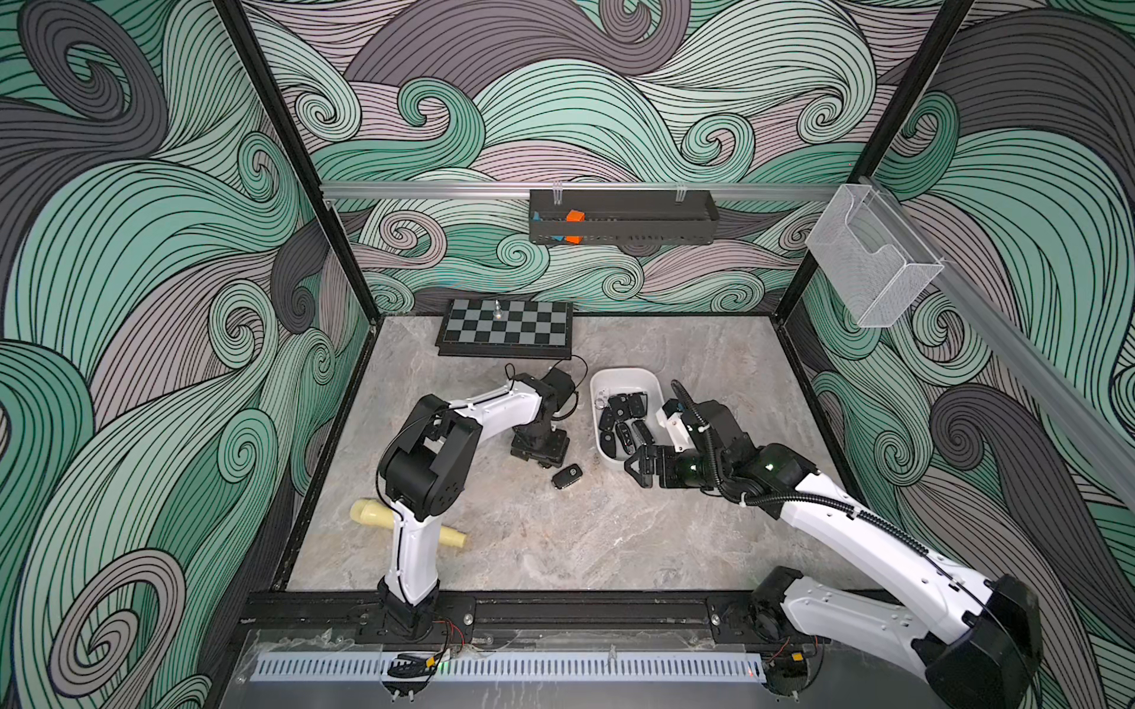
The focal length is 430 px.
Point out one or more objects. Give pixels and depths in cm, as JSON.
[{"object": "orange block in tray", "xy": [573, 215], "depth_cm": 88.6}, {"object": "black chessboard", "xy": [470, 328], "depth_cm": 115.9}]
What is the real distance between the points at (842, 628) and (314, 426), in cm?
103.8
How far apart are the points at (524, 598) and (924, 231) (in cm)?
99.8
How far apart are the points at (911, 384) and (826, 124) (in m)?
0.548
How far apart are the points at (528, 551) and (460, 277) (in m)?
0.729
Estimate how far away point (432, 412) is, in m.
0.545
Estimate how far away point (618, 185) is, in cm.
96.3
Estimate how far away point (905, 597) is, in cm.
44.3
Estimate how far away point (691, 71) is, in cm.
80.8
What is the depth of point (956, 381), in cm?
73.2
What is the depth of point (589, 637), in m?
0.734
